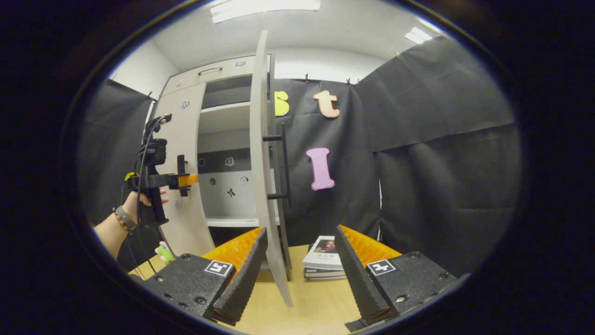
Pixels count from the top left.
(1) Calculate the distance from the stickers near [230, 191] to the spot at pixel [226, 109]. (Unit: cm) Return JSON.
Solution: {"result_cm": 47.4}
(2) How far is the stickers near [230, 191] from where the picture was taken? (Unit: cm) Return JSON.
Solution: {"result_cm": 70.9}
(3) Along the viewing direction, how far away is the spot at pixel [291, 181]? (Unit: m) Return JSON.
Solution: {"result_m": 0.973}
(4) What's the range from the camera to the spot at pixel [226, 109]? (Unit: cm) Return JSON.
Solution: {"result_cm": 42.1}
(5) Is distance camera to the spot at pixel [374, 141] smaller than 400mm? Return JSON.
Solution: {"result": false}
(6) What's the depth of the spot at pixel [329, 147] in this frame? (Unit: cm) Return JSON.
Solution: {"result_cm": 100.6}
